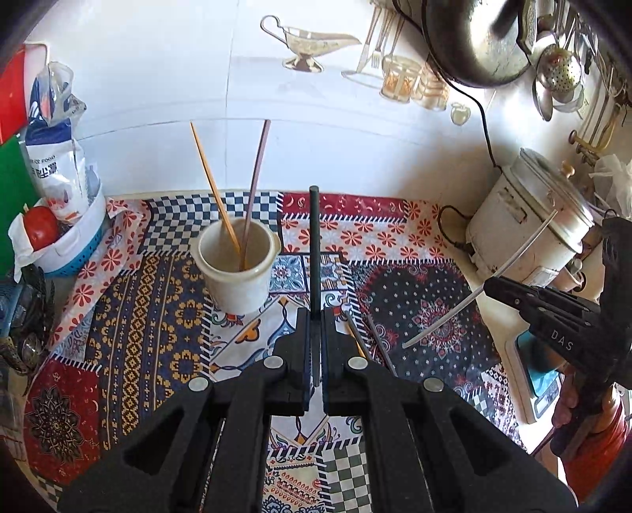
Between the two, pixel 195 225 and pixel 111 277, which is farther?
pixel 195 225

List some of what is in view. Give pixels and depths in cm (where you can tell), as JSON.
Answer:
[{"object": "white chopstick", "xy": [474, 296]}, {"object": "yellow chopstick", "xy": [215, 190], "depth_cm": 25.3}, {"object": "basket", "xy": [75, 245]}, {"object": "brown chopstick", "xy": [254, 179], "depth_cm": 26.6}, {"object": "black chopstick", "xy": [314, 245], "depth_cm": 13.8}, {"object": "blue-edged scale", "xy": [533, 379]}]

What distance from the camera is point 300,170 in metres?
0.39

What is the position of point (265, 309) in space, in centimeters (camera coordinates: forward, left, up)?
(31.3, 6.8, -7.3)

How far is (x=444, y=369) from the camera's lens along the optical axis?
294mm

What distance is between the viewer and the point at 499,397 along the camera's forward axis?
0.26m

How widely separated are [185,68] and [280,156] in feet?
0.69

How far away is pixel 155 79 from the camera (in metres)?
0.21

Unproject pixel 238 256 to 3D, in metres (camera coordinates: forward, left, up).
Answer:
(0.282, 0.093, -0.003)

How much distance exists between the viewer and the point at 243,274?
0.23 meters

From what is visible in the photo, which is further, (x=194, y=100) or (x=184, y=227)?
(x=184, y=227)

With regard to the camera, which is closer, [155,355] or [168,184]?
[155,355]

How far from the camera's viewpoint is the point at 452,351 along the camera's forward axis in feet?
1.04

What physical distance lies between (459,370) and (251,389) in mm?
359

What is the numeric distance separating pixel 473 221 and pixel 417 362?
35.6cm

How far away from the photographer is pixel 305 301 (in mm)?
329

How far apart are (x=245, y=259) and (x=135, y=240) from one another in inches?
9.18

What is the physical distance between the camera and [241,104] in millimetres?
283
